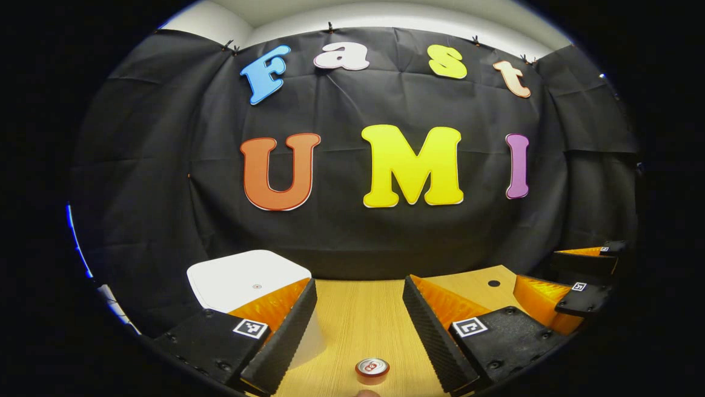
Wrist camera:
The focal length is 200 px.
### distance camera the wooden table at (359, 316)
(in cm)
roughly 46.7 cm

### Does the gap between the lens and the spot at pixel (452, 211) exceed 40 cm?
yes

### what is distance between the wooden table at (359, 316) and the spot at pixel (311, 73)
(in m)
roughly 1.046 m

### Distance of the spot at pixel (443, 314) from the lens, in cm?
roughly 8.0 cm

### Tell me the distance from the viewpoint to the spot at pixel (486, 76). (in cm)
roughly 53.1 cm

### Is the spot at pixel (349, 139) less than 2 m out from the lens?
yes

